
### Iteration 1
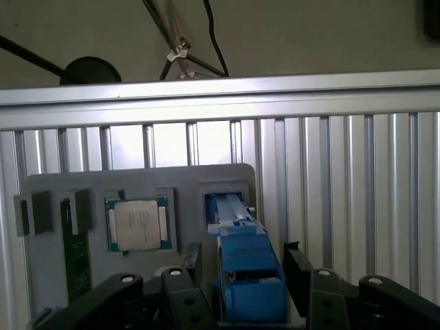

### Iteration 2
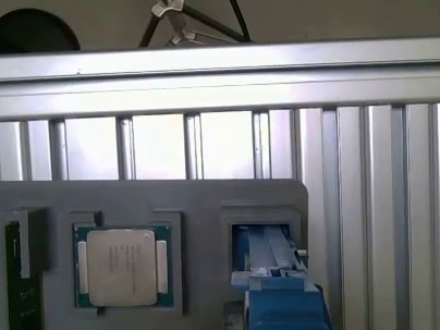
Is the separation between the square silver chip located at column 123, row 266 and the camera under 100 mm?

Nope.

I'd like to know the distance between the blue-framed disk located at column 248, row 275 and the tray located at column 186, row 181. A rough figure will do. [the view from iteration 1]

137 mm.

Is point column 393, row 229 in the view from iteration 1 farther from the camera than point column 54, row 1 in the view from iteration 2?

Nope.

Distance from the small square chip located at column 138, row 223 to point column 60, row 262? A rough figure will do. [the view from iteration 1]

80 mm.

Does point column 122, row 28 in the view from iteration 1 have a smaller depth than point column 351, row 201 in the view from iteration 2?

Nope.

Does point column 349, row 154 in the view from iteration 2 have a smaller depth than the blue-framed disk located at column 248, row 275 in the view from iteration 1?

Nope.

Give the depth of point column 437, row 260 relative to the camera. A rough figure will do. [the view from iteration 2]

249 mm.

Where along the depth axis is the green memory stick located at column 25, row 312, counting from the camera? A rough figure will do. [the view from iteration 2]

230 mm.

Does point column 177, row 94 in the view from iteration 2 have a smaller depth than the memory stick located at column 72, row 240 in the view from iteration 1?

Nope.

